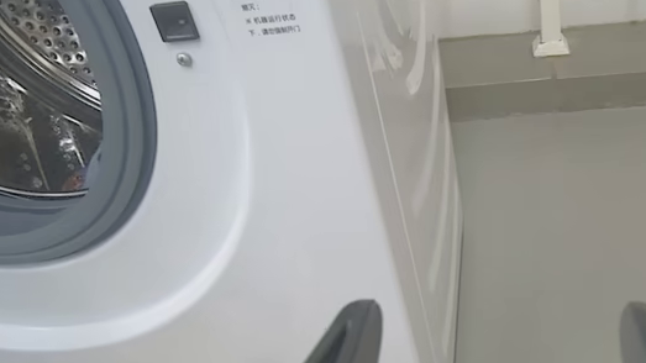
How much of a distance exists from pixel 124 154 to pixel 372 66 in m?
0.17

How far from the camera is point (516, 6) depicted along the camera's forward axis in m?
1.10

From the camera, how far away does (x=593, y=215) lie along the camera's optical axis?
77.7 cm

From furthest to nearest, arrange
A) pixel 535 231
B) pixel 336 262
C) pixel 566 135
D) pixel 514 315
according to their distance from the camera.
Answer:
pixel 566 135
pixel 535 231
pixel 514 315
pixel 336 262

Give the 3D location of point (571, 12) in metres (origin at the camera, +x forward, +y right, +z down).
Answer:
(1.110, 0.470, -0.330)

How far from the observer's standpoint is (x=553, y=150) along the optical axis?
36.69 inches

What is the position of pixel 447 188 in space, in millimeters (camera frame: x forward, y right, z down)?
(706, 144, 8)

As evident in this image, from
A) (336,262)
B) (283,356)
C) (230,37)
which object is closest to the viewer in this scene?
(230,37)

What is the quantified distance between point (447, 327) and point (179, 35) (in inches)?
15.55

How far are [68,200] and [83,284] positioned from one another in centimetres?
6.7

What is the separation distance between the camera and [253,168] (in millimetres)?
395

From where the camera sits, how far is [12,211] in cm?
54.6

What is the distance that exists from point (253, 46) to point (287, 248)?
14.2 centimetres

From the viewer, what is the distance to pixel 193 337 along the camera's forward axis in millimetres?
498

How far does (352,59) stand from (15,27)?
0.50 m

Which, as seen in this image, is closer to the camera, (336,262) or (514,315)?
(336,262)

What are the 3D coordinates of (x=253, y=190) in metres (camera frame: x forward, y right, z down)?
(0.405, -0.043, 0.007)

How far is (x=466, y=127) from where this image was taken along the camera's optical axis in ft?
3.45

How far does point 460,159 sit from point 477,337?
38.5 centimetres

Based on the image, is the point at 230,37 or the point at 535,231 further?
the point at 535,231

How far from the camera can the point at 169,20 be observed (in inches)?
14.57

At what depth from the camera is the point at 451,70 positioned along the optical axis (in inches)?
42.80

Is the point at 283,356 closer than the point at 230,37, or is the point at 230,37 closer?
the point at 230,37
